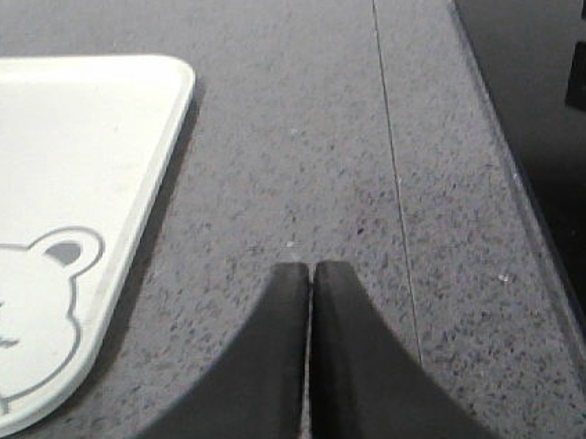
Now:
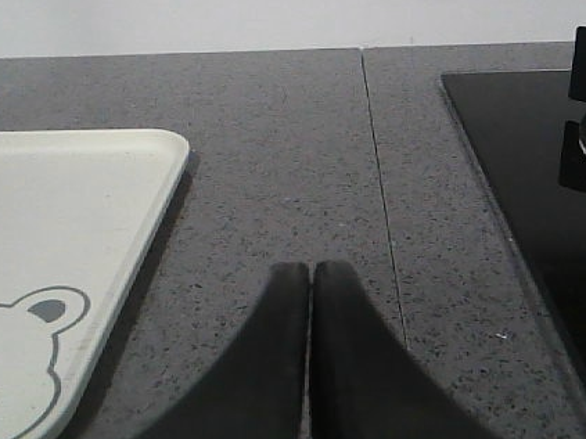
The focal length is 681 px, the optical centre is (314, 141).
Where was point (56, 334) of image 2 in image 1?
[73, 277]
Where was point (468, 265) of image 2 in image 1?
[473, 203]
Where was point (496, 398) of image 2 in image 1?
[496, 341]
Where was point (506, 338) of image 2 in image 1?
[507, 281]
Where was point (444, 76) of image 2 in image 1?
out of view
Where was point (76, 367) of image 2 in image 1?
[95, 313]
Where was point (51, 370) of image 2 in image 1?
[71, 315]
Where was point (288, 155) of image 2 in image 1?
[294, 82]
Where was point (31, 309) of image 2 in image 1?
[48, 251]
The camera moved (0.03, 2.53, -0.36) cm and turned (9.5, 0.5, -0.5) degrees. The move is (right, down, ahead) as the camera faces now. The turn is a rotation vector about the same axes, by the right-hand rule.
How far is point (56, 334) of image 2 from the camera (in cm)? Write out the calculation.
In image 1: (73, 277)
Lens distortion: small
Corrected for the turn = (73, 277) rotated by (-9.5, -0.5, 0.5) degrees = (53, 398)
Shift in y = 398 - 334 = 64 px
Pixels from centre = 398 - 141 = 257 px
Depth = (focal length * move down - pixels from centre * move ahead) / shift = (681 * 2.53 - 257 * (-0.36)) / 64 = (1722.93 - (-92.52)) / 64 = 1815.45 / 64 = 28.4 cm
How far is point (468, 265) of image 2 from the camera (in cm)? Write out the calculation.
In image 1: (473, 203)
Lens distortion: small
Corrected for the turn = (473, 203) rotated by (-9.5, -0.5, 0.5) degrees = (470, 321)
Shift in y = 321 - 265 = 56 px
Pixels from centre = 321 - 141 = 180 px
Depth = (focal length * move down - pixels from centre * move ahead) / shift = (681 * 2.53 - 180 * (-0.36)) / 56 = (1722.93 - (-64.8)) / 56 = 1787.73 / 56 = 31.9 cm
